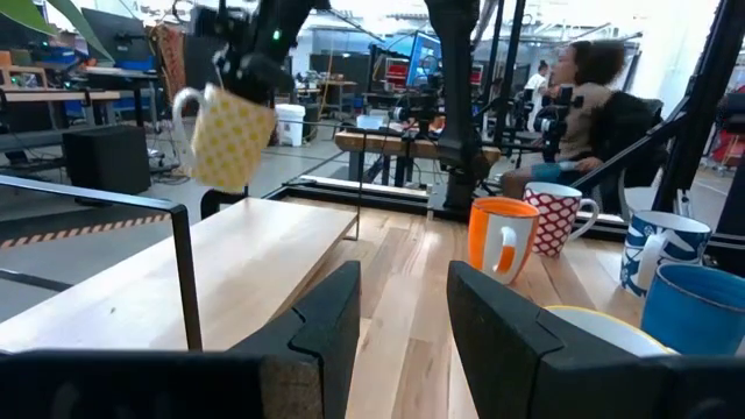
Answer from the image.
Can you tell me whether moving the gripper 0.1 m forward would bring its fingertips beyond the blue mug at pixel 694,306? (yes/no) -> no
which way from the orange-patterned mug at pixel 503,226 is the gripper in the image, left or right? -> left
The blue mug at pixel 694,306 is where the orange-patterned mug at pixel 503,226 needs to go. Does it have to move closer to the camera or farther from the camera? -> closer
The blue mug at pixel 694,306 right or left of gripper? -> right
